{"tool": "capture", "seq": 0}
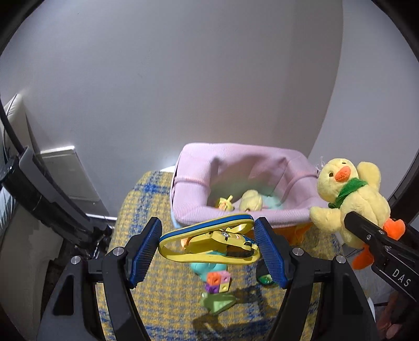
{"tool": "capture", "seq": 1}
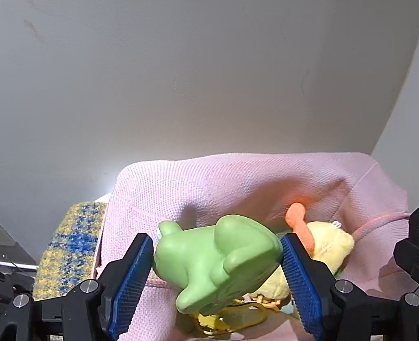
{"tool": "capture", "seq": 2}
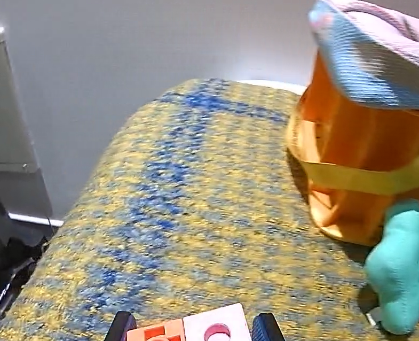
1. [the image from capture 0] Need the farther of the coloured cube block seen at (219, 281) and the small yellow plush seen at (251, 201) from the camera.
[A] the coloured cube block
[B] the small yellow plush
B
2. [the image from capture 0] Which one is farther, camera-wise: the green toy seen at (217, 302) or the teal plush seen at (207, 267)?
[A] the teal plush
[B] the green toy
A
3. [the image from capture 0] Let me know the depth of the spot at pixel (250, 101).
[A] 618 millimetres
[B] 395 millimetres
B
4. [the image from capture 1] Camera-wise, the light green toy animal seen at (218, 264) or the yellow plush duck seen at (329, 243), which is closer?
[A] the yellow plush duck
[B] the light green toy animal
B
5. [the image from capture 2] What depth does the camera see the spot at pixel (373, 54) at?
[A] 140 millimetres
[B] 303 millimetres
A
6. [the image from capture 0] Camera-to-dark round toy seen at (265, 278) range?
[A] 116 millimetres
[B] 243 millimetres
B
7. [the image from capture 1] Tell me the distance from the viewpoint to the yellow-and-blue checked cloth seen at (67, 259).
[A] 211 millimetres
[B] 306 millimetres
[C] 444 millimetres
B
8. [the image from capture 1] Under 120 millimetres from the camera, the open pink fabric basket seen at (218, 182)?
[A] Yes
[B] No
B
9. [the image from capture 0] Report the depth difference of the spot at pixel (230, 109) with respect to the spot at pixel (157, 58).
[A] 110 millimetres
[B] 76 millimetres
A
